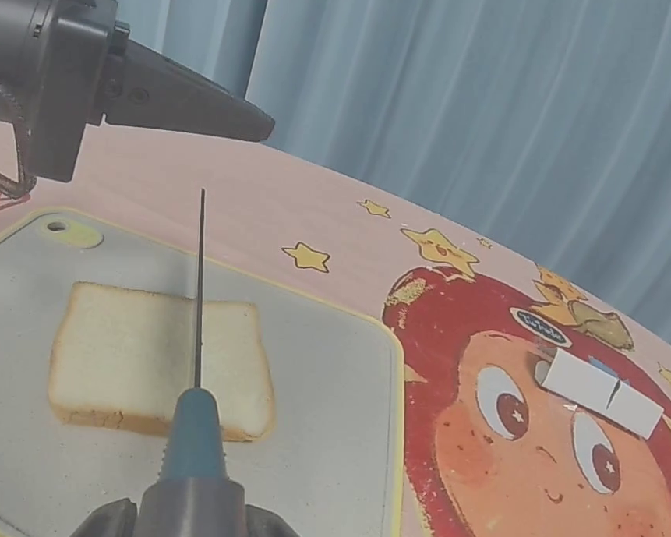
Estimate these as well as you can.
Q1. How much distance separates the camera from the surface at (482,178)? Give it in millimeters.
A1. roughly 952 millimeters

Q2. How much distance separates the camera from the surface at (326,306)? Give it in millimeters.
A2. roughly 259 millimeters

Q3. which is deeper the surface at (365,64) or the surface at (132,192)
A3. the surface at (365,64)

Q4. Camera-to-surface at (217,514) range? Give it in millimeters.
A4. roughly 61 millimeters

Q5. Let me know the depth of the surface at (397,349). Give it in millimeters.
A5. roughly 249 millimeters

Q6. What's the spatial distance between the surface at (482,178) and the surface at (243,116)? Give it in millimeters.
A6. roughly 884 millimeters

Q7. What is the direct line distance between the surface at (397,349) and the surface at (132,192)? Give it in millimeters.
A7. roughly 232 millimeters

Q8. How far from the camera would you say the surface at (243,116) is? Give it in millimeters.
A8. roughly 163 millimeters

